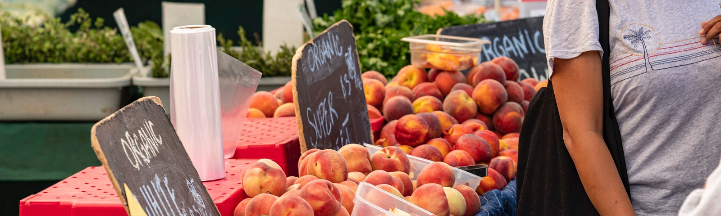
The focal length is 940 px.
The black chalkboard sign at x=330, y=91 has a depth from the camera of 2271 mm.
